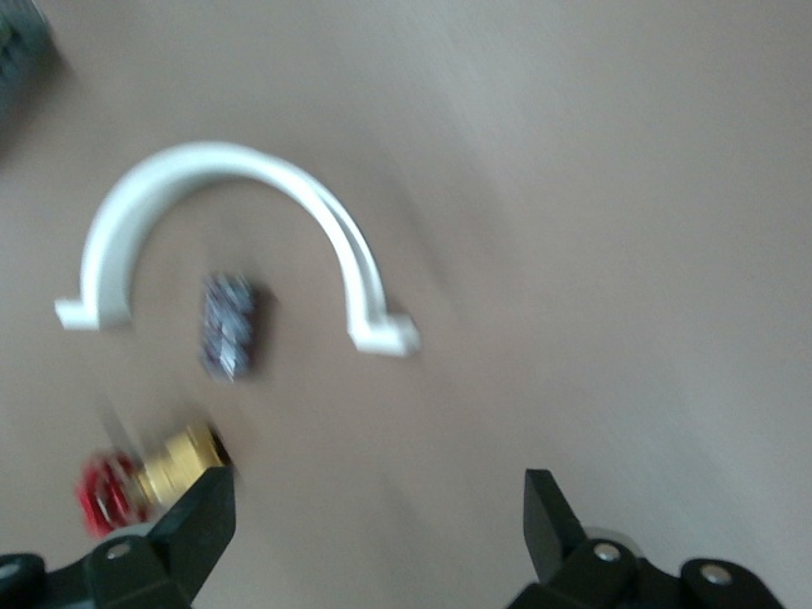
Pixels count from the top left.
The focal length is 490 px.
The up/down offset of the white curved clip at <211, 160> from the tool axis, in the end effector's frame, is 13 cm up.
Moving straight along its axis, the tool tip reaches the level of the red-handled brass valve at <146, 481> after 10 cm.
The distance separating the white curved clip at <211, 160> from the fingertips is 18 cm.
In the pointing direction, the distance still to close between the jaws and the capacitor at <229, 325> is 9 cm.
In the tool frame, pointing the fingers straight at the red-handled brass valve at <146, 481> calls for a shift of 14 cm left and 4 cm down.
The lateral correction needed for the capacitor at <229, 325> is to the left.
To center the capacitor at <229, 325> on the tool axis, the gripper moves 8 cm left and 5 cm up.
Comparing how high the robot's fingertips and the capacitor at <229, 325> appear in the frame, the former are lower.
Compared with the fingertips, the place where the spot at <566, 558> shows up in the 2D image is lower.
